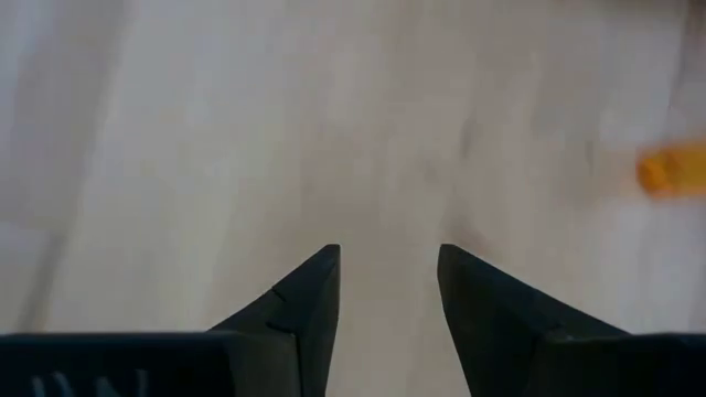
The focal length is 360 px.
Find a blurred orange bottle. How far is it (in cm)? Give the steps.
Location: (673, 171)
Opposite edges: (670, 143), (673, 196)
Size in pixels = √((673 − 670)² + (196 − 143)²) = 53 px
Actual size ≈ 3.5 cm
Distance from the camera = focal length × actual size ÷ size in pixels = 360 × 3.5 ÷ 53 = 23.8 cm
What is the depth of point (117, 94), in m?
0.23
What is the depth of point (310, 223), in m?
0.24
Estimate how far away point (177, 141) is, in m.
0.23
